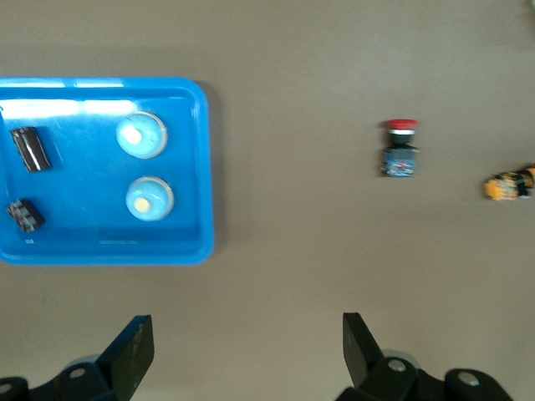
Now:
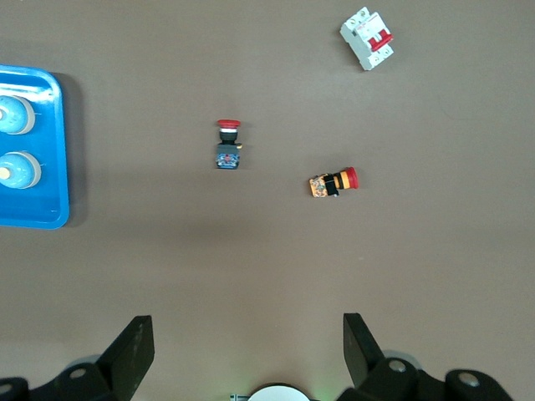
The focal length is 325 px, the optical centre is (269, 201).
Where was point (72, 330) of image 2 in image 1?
[207, 373]
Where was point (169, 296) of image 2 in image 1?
[320, 326]
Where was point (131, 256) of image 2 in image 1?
[278, 286]
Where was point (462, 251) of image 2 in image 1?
out of view
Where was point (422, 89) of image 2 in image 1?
out of view
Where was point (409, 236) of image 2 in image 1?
out of view
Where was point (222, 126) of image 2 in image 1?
[399, 126]
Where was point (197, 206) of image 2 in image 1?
[357, 222]
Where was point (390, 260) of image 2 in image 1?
out of view
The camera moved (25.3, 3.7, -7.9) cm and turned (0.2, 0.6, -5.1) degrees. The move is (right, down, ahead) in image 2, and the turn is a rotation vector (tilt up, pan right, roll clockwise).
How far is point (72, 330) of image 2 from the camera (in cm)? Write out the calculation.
Match in image 1: (207, 373)
Lens distortion: small
Without the rotation = (207, 373) rotated by (-0.2, -0.6, 5.1) degrees = (188, 368)
Parallax in x = 188 − 72 = 116 px
Pixels from centre = 188 − 269 = -81 px
Depth = (focal length × move right − pixels from centre × move ahead) ÷ parallax = (325 × 25.3 − (-81) × (-7.9)) ÷ 116 = (8222.5 − 639.9) ÷ 116 = 7582.6 ÷ 116 = 65.4 cm
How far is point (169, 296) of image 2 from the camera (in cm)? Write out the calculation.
Match in image 1: (320, 326)
Lens distortion: small
Without the rotation = (320, 326) rotated by (-0.2, -0.6, 5.1) degrees = (305, 331)
Parallax in x = 305 − 169 = 136 px
Pixels from centre = 305 − 269 = 36 px
Depth = (focal length × move right − pixels from centre × move ahead) ÷ parallax = (325 × 25.3 − 36 × (-7.9)) ÷ 136 = (8222.5 − (-284.4)) ÷ 136 = 8506.9 ÷ 136 = 62.6 cm
